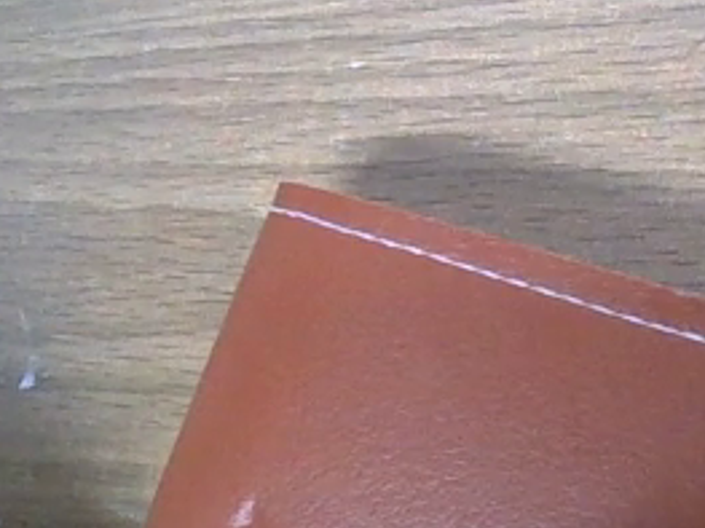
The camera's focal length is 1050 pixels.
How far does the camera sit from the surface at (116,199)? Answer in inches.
I'd say 6.3 in.
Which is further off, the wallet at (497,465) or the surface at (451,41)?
It's the surface at (451,41).
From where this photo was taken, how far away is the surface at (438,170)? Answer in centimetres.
Looks like 13.5 cm.
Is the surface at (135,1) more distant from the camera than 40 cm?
No.
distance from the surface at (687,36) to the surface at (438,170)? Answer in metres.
Approximately 0.034 m.
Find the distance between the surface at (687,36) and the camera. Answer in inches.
I'd say 4.9 in.
